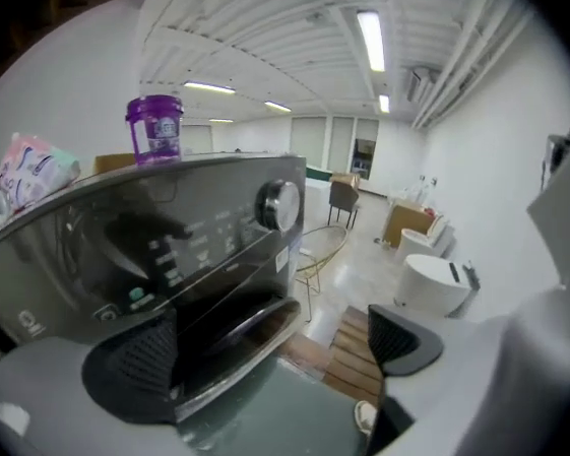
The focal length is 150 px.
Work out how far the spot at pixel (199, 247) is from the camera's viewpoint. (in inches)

It's roughly 4.2 inches from the lens.

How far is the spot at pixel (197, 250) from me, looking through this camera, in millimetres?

It's about 105 millimetres away.

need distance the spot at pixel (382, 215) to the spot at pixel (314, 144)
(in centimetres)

Around 352.4 centimetres, point to point.

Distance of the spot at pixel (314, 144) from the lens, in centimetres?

The camera is 515.0 centimetres from the spot at pixel (314, 144).

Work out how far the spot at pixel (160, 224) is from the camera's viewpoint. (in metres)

Depth: 0.076 metres.

